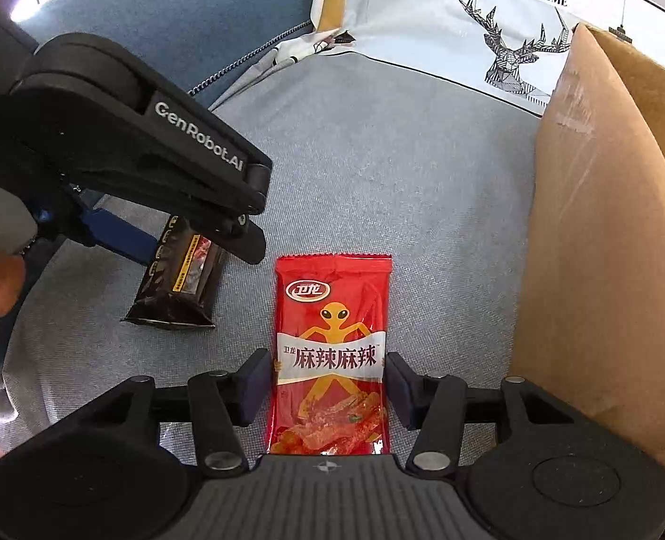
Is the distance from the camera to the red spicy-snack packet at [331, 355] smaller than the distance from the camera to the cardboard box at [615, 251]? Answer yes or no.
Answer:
no
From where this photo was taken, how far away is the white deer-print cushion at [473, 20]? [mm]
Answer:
365
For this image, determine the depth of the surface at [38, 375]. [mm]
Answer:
155
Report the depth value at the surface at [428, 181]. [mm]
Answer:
247
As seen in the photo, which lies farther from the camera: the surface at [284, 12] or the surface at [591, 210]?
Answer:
surface at [284, 12]
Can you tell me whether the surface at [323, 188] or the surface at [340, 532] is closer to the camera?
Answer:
surface at [340, 532]
